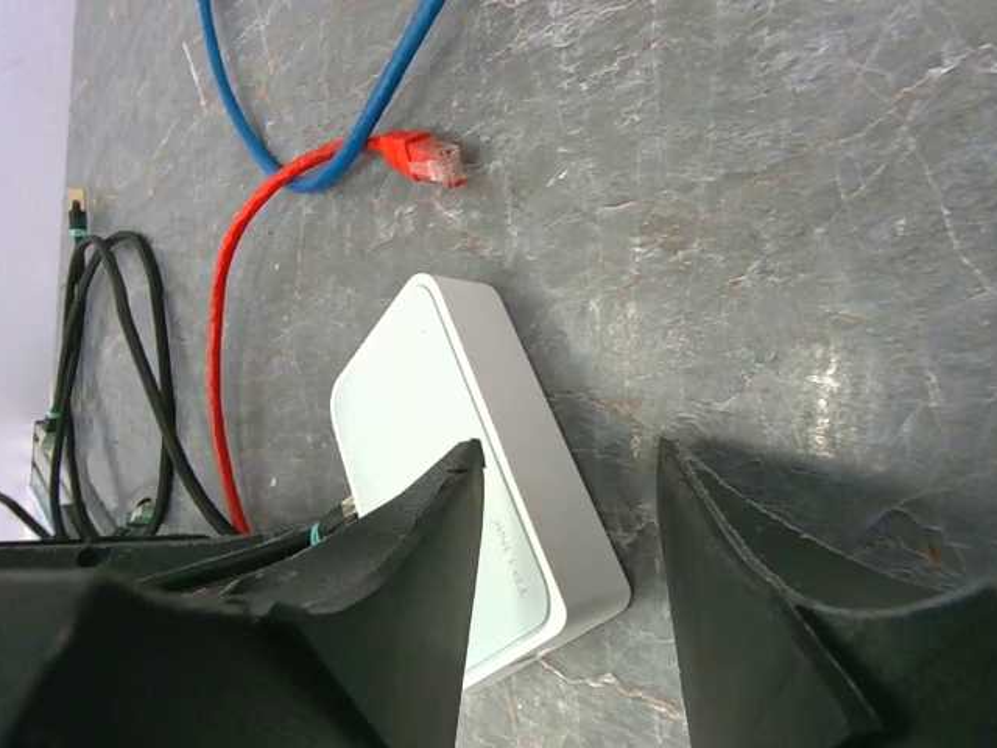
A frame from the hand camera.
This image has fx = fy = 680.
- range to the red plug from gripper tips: 11 centimeters.
